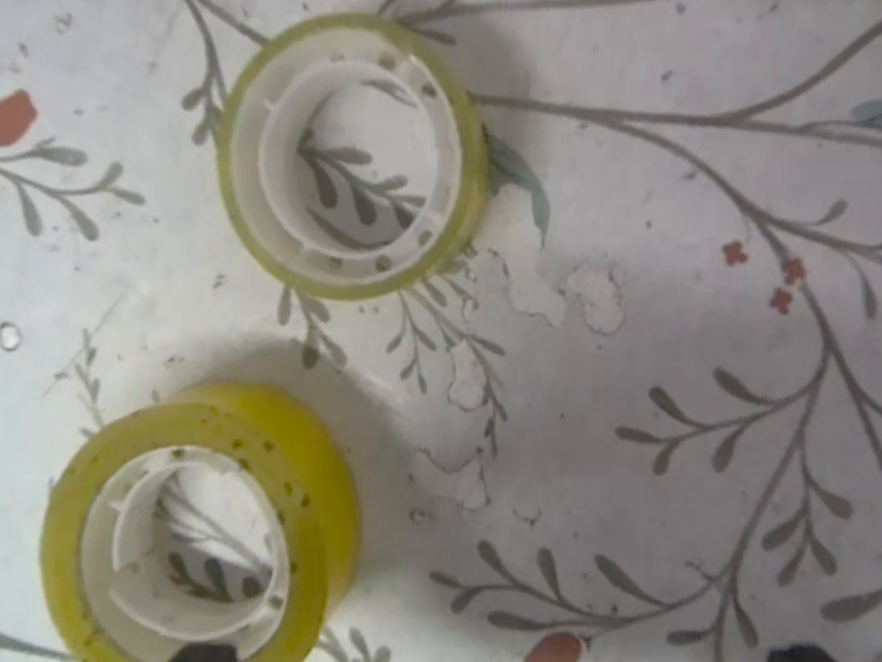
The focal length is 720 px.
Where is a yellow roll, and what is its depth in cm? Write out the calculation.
Location: (232, 435)
Opposite edges: (43, 536), (359, 544)
Size in the image = √((359 - 43)² + (544 - 536)²) = 316 px
Real size ≈ 5.1 cm
Distance from the camera = focal length · real size / size in the image = 720 · 5.1 / 316 = 11.6 cm
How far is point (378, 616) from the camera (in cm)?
13.1
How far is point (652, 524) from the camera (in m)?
0.12
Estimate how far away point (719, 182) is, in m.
0.12
